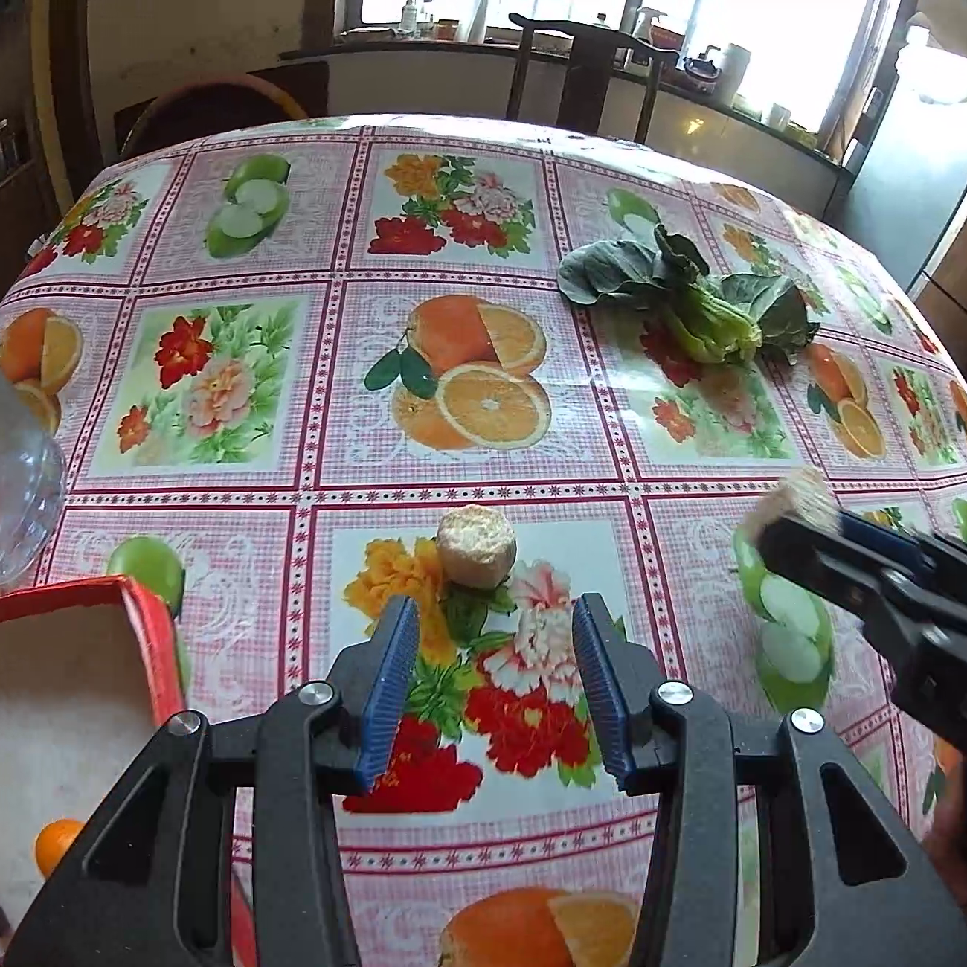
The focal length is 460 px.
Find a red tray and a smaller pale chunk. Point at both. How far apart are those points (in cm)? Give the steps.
Red tray: pixel (146, 618), depth ≈ 9.5 cm
Smaller pale chunk: pixel (477, 547), depth ≈ 13.4 cm
Gap across the image ≈ 9.2 cm
Depth gap = 13.4 - 9.5 = 3.9 cm
Straight-line distance = √(gap across the image² + depth gap²) = √(9.2² + 3.9²) = 10.0 cm
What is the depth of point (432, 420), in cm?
17.9
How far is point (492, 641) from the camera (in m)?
0.138
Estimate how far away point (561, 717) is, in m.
0.128
